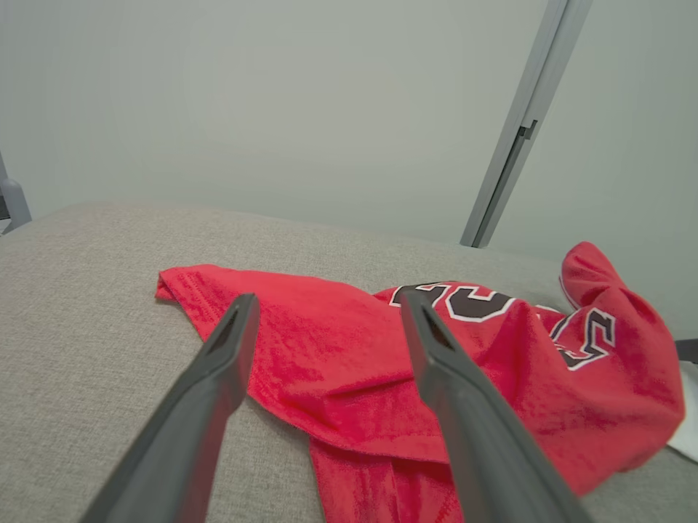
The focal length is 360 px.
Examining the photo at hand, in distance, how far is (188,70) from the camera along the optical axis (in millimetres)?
589

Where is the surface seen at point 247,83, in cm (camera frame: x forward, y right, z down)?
(60.2, -17.4, -30.5)

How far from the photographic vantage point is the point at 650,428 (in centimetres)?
17.4

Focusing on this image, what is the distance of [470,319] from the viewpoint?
214 millimetres

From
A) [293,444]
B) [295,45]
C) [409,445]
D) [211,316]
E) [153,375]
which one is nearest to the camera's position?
[409,445]

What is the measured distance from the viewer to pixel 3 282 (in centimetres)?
26.7

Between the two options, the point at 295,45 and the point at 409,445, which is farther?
the point at 295,45

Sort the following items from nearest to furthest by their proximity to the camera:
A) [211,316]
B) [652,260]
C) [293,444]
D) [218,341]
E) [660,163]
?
[218,341]
[293,444]
[211,316]
[660,163]
[652,260]

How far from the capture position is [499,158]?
681 mm

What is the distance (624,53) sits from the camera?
0.59 m

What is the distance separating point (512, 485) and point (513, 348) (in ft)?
0.51

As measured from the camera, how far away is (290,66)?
1.937 ft

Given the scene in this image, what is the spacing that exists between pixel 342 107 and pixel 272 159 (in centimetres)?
16.1

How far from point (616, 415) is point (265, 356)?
0.19 m

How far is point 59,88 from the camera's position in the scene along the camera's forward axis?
0.60 meters

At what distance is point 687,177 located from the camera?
68.3cm

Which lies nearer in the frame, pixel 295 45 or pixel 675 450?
pixel 675 450

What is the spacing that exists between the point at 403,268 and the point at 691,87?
669 millimetres

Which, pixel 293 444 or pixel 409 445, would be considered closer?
pixel 409 445

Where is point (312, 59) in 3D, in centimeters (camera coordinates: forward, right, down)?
(58.6, -6.1, -33.6)

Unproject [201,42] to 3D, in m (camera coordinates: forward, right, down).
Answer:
(0.567, -0.242, -0.361)

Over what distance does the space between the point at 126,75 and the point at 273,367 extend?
0.63m
